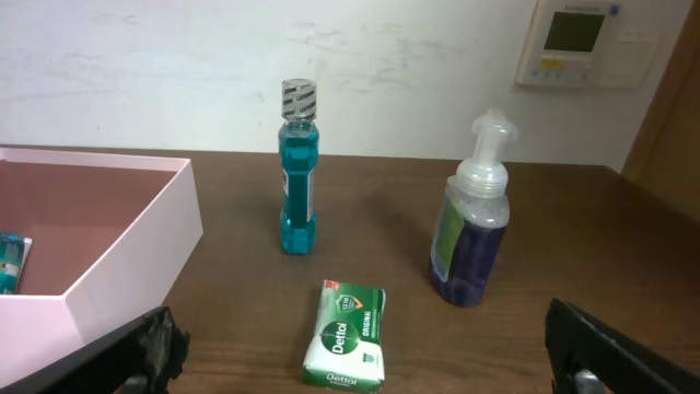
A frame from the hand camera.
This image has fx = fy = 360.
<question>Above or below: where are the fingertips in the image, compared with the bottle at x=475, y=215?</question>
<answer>The fingertips appear below the bottle at x=475, y=215 in the image.</answer>
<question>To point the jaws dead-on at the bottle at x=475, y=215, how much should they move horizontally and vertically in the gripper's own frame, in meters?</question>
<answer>To line the gripper up with the bottle at x=475, y=215 in its own frame, it should move 0.105 meters right and 0.066 meters down.</answer>
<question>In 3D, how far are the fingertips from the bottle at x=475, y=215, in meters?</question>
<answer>Something like 0.227 meters.</answer>
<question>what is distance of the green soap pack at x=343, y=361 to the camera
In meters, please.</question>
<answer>The camera is 0.243 meters from the green soap pack at x=343, y=361.</answer>
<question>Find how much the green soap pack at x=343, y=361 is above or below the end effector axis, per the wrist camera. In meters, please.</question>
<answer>Roughly 0.133 meters down.</answer>
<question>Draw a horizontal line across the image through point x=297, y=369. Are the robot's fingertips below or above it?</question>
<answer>The robot's fingertips appear above point x=297, y=369 in the image.</answer>
